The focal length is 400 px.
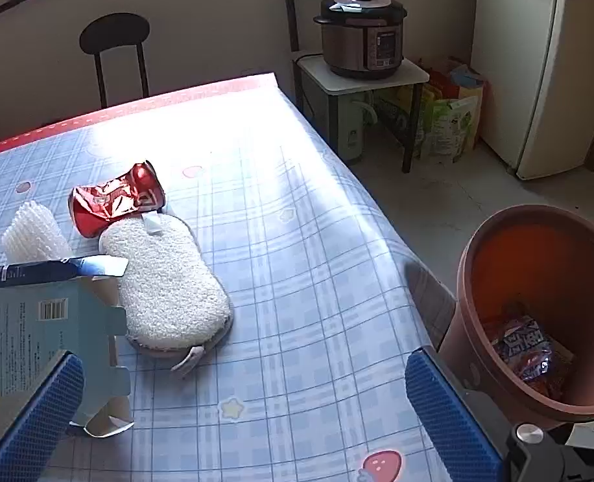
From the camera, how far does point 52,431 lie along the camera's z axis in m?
0.080

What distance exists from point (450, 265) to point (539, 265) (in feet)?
2.644

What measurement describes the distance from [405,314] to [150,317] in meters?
0.191

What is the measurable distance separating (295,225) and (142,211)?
0.149 meters

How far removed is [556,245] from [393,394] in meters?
0.347

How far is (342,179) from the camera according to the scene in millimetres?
392

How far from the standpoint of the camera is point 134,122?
559 millimetres

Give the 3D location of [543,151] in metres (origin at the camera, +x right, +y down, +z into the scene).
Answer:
(1.007, -0.348, 1.366)

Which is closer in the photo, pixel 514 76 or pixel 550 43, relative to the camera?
pixel 550 43

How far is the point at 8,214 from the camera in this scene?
43.8cm

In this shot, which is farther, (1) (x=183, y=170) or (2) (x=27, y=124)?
(2) (x=27, y=124)

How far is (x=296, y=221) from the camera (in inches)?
14.79

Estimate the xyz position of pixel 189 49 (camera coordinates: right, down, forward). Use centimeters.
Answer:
(-37.3, -69.7, 129.2)

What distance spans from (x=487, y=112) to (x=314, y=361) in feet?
5.370

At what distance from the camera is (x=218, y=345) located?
0.307 meters

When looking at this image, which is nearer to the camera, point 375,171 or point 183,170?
point 183,170

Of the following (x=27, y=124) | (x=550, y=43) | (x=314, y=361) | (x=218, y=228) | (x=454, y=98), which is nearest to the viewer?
(x=314, y=361)

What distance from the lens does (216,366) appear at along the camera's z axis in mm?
295

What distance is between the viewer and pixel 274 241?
0.372 m

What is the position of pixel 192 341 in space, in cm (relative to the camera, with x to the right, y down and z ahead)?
(-7.8, 7.8, 29.2)

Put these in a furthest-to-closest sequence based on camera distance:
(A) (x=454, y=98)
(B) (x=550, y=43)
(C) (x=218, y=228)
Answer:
1. (A) (x=454, y=98)
2. (B) (x=550, y=43)
3. (C) (x=218, y=228)

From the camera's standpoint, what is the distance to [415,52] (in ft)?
5.182
